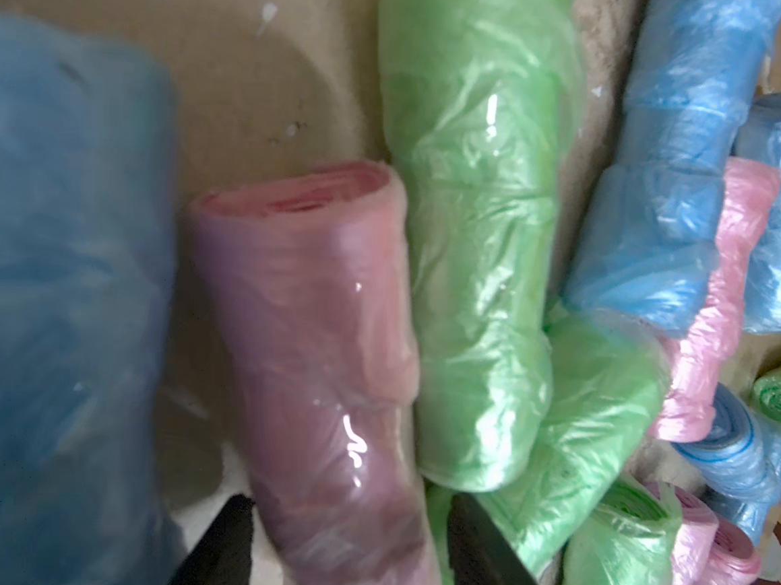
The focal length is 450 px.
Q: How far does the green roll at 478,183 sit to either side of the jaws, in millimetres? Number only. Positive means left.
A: -24
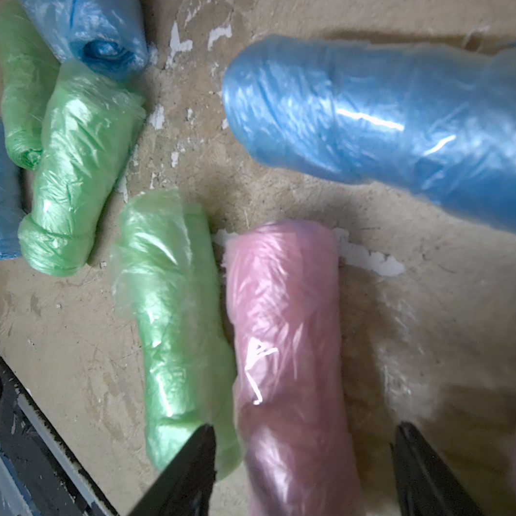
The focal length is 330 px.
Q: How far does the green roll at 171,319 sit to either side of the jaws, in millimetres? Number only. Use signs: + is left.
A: 52
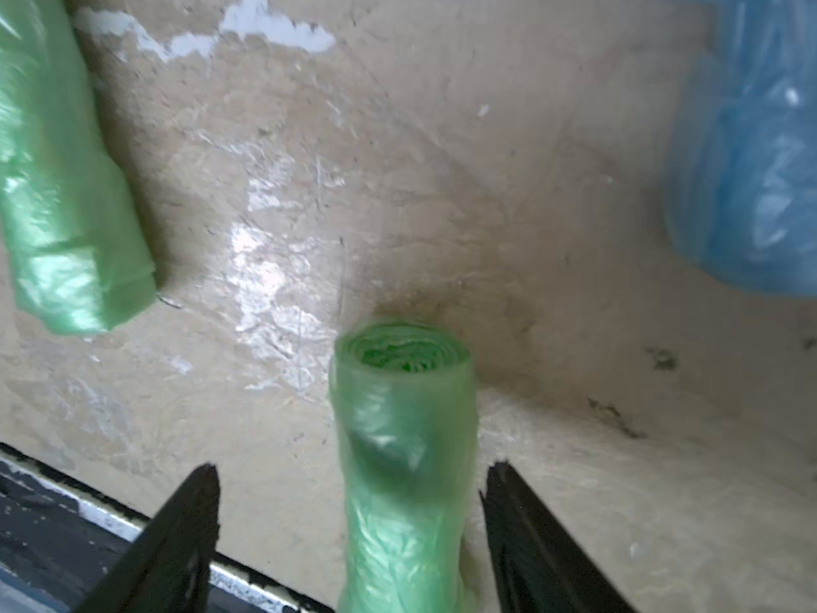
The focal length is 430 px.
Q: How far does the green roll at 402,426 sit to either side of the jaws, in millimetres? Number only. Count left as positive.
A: -12
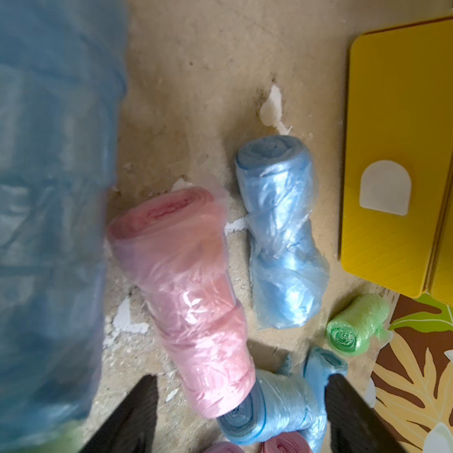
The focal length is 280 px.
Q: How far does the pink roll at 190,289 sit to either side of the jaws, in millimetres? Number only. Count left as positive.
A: 20
